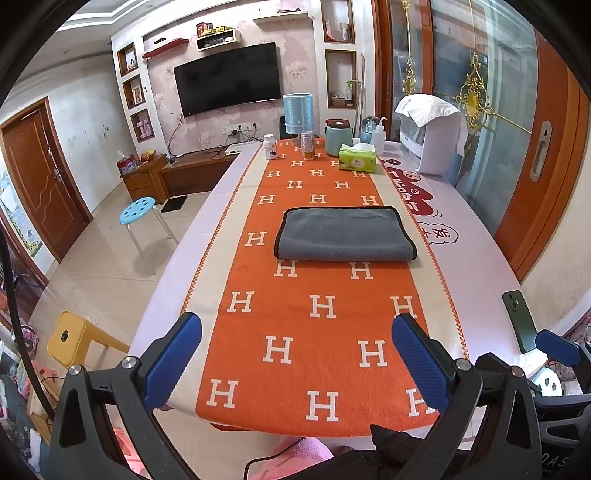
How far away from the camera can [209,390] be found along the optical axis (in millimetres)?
284

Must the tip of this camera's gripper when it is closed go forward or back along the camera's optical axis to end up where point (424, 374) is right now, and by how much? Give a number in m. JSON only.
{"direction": "back", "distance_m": 0.063}

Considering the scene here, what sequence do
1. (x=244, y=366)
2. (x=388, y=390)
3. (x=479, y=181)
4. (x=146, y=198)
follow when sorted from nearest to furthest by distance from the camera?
(x=388, y=390) → (x=244, y=366) → (x=479, y=181) → (x=146, y=198)

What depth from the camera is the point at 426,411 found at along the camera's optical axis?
0.748 feet

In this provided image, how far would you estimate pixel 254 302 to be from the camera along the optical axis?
0.404 m

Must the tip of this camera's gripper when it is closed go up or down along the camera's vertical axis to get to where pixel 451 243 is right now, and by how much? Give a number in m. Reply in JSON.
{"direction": "up", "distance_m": 0.053}

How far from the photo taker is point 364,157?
0.708 meters

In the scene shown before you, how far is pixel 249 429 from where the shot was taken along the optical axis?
25.6 centimetres

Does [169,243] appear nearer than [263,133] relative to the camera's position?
Yes

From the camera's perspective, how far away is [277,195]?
2.181ft

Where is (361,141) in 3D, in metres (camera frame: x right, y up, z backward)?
(0.315, 0.510, -0.944)

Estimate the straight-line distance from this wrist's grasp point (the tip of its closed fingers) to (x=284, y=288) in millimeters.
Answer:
295

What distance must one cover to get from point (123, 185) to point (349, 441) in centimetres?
414.0

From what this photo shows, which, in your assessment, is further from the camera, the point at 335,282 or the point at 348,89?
the point at 348,89

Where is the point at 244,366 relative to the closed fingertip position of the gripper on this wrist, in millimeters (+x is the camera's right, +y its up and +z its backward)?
(-77, -146, -186)

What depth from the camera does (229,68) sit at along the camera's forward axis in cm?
163.8

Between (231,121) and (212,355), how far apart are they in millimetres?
2429

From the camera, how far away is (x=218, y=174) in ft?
7.022

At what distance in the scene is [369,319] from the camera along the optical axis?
0.360 m

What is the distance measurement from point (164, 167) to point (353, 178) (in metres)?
2.304

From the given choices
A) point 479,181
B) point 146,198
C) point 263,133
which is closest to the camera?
point 479,181

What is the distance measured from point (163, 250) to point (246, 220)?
1.465 meters

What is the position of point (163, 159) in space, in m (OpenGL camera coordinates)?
(-1.504, 1.048, -2.155)

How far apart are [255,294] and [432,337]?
332mm

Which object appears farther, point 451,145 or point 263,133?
point 263,133

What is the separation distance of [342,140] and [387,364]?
78.3cm

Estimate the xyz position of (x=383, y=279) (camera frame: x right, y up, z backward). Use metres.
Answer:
(0.173, -0.057, -0.415)
